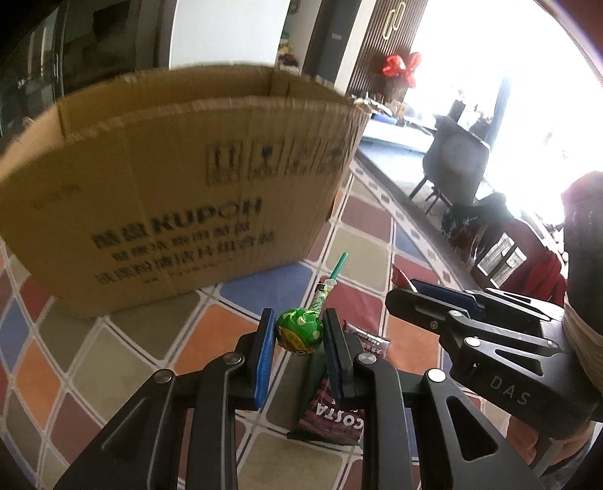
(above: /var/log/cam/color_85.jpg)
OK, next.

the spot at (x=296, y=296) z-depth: 0.201 metres.
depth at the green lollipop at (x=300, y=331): 0.110 metres.
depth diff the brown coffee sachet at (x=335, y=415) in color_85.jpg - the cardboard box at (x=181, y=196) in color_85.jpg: 0.027 metres.
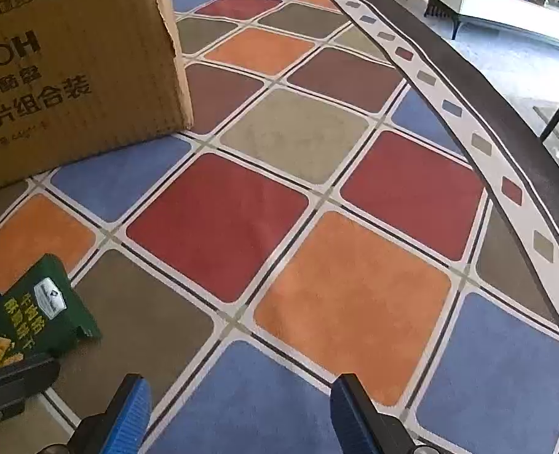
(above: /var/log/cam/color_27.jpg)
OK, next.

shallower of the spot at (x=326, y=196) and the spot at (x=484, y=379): The spot at (x=484, y=379).
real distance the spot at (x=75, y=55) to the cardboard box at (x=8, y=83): 0.039 metres.
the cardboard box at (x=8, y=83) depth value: 0.144 metres.
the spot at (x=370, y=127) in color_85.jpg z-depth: 1.993 metres.
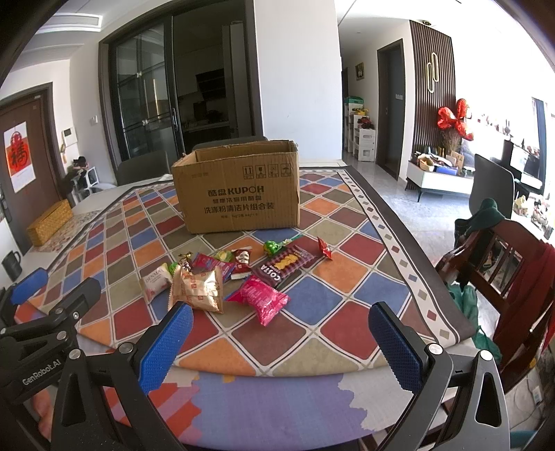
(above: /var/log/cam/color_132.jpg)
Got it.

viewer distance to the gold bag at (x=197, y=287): 0.258 metres.
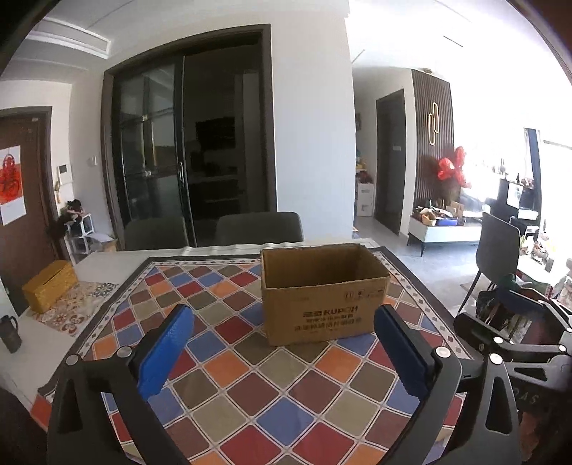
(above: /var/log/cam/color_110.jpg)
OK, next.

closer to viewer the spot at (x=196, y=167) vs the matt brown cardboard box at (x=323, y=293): The matt brown cardboard box at (x=323, y=293).
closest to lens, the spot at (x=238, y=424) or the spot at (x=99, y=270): The spot at (x=238, y=424).
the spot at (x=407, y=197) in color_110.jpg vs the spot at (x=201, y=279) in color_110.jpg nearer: The spot at (x=201, y=279) in color_110.jpg.
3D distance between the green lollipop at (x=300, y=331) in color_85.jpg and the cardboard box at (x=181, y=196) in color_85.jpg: 0.089 metres.
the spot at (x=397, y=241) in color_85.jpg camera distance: 0.281 metres.
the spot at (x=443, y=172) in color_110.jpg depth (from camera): 2.077 metres.
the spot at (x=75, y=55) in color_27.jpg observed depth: 0.149 metres.
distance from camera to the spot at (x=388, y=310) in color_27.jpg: 0.150 metres.
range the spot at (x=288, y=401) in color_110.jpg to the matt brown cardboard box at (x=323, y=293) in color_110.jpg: 0.194 metres.
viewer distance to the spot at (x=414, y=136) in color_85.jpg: 2.285 metres.
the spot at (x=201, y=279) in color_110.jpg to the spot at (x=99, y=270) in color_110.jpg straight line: 0.537 metres.
